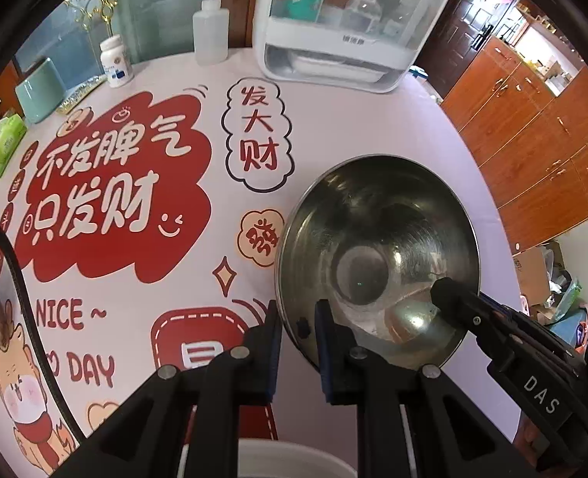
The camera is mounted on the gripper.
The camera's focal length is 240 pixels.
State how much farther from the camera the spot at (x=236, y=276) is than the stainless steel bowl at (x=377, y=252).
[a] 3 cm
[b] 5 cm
[b] 5 cm
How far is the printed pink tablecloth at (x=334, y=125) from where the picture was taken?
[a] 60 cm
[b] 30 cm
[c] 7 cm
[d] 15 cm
[b] 30 cm
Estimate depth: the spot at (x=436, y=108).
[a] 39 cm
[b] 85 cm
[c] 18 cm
[a] 39 cm
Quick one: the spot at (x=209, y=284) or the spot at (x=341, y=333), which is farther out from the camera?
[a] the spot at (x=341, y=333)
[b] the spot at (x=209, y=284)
[b] the spot at (x=209, y=284)
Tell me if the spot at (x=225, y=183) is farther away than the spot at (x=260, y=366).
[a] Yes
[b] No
[a] Yes
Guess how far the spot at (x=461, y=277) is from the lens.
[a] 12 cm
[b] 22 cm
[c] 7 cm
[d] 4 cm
[a] 12 cm
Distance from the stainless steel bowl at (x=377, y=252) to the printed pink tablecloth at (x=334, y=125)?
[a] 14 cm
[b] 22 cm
[b] 22 cm
